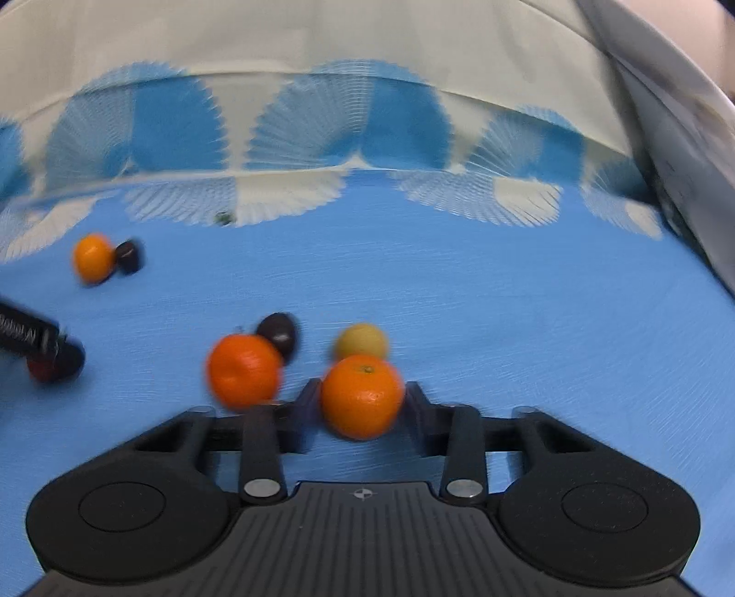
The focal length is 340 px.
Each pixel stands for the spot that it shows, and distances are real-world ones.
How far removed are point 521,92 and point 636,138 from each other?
0.330 metres

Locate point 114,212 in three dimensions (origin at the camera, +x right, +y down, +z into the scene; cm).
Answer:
(-27.5, -10.5, 29.4)

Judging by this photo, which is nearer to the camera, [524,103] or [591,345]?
[591,345]

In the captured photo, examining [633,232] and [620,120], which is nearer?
[633,232]

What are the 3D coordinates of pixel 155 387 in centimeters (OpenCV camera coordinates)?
(-11.1, 4.2, 15.5)

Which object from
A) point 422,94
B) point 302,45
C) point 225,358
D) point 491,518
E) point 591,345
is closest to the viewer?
point 491,518

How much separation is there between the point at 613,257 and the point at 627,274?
32 millimetres

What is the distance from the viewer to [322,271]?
24.5cm

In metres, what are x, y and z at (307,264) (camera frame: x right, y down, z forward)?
(-0.042, -0.032, 0.250)

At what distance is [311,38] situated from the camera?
325 millimetres

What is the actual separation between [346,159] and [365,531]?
431mm

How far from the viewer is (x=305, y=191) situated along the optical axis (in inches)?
13.67

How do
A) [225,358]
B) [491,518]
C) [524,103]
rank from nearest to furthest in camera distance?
[491,518] < [225,358] < [524,103]

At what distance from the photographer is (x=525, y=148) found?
0.459 meters

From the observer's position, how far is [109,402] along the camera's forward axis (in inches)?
5.57

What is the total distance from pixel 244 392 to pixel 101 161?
0.399 meters

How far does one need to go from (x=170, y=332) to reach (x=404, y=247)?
189mm

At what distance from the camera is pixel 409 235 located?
29.6 centimetres

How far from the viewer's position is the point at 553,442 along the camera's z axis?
0.074 metres

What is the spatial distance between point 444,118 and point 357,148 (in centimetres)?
12.7

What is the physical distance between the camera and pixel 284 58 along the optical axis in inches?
12.99

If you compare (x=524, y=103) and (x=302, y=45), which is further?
(x=524, y=103)

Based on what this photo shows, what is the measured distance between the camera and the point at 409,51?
1.163 feet
